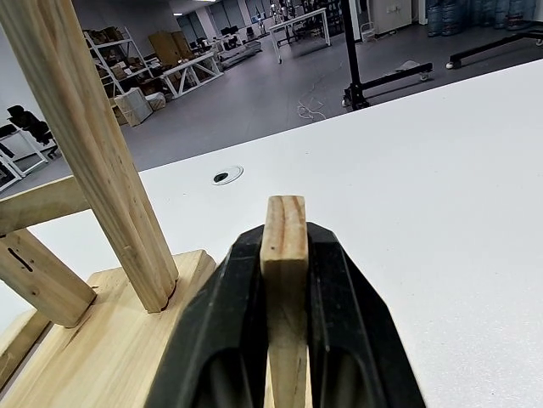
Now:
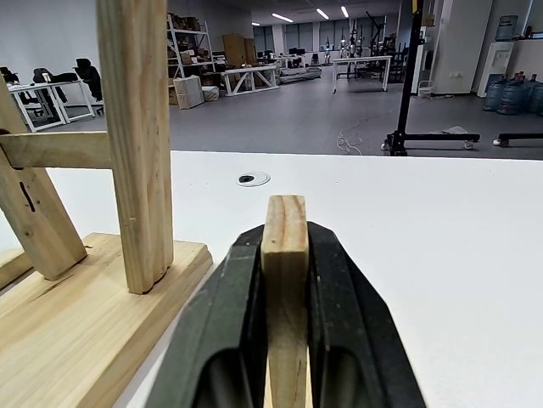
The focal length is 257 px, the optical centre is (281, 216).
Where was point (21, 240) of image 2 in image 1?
[30, 301]
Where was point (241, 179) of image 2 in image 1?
[216, 179]
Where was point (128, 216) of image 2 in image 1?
[122, 246]
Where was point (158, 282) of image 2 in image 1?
[171, 296]
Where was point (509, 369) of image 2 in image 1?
[498, 270]
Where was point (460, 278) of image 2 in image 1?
[438, 206]
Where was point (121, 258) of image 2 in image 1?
[130, 286]
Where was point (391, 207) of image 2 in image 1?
[363, 161]
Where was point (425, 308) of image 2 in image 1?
[414, 242]
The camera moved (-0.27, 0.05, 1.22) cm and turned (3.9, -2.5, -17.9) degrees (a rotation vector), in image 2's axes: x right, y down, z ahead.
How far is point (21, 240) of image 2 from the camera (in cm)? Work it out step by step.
Same point in image 1: (30, 301)
Lens distortion: small
Without the rotation = (30, 301) rotated by (-3.9, 2.5, 17.9) degrees = (32, 238)
Parallax in x = 32 - 21 = 11 px
Pixels from centre = 32 - 281 = -249 px
Depth = (focal length * move right - pixels from centre * move ahead) / parallax = (257 * (-0.27) - (-249) * 1.22) / 11 = (-69.39 - (-303.78)) / 11 = 234.39 / 11 = 21.3 cm
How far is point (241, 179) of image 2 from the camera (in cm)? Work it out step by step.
Same point in image 1: (216, 179)
Lens distortion: small
Without the rotation = (216, 179) rotated by (-3.9, 2.5, 17.9) degrees = (240, 181)
Parallax in y = 181 - 179 = 2 px, too small to triangulate
Depth by eye ~ 38.2 cm
